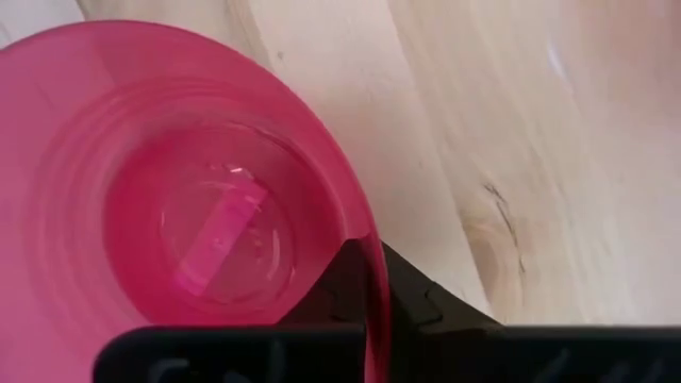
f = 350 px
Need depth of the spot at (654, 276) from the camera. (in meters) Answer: 0.112
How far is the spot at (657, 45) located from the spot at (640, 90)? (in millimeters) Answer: 13
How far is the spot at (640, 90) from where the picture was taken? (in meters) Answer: 0.102
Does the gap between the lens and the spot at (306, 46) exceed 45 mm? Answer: Yes
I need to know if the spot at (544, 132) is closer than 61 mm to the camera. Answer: No
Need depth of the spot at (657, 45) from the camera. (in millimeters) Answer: 99
